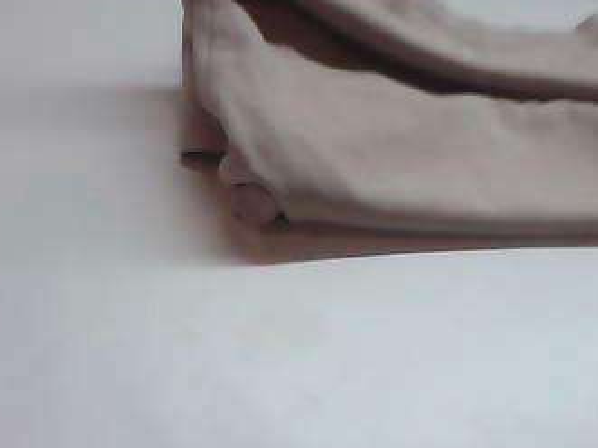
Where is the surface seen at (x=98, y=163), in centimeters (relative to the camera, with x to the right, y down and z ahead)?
(-9.2, -2.7, 39.6)

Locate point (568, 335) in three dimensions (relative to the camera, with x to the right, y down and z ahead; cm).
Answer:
(11.9, 4.9, 35.2)

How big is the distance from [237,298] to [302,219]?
5.1 centimetres

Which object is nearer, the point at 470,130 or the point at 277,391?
the point at 277,391

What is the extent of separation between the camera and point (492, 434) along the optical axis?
304 mm

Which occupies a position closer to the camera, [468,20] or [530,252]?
[530,252]

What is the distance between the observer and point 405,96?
432 millimetres

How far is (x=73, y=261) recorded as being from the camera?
0.34 metres

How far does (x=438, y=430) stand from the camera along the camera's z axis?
0.990ft

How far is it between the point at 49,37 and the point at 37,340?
222 millimetres

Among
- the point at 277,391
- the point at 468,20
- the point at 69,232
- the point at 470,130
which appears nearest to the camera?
the point at 277,391

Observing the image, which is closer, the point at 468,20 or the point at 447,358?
the point at 447,358

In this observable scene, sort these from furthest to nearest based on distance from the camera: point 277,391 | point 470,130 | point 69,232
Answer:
point 470,130
point 69,232
point 277,391

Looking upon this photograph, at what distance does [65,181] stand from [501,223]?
204mm

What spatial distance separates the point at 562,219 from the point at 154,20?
267mm

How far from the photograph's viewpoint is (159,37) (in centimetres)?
49.4

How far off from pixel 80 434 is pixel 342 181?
0.15 meters

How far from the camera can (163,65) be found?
470 millimetres

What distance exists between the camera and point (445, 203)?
1.279 feet

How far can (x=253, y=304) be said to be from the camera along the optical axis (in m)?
0.34

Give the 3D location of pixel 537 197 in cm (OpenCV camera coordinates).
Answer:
(12.4, -1.4, 41.9)

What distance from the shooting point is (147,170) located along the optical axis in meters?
0.40

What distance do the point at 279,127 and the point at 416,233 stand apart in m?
0.08
